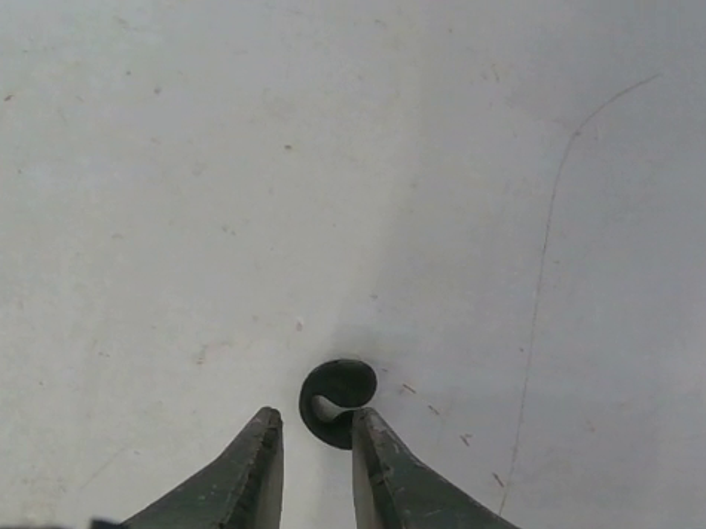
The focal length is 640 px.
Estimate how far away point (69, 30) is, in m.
0.16
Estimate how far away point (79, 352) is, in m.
0.17
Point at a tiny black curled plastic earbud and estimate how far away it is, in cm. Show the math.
Position in the image: (341, 381)
Opposite edges: (317, 437), (351, 360)
Span in pixels = √((351 − 317)² + (437 − 360)²) = 84 px
True span ≈ 2.5 cm
Depth = focal length × true span ÷ span in pixels = 640 × 2.5 ÷ 84 = 19.0 cm
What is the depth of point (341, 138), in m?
0.18
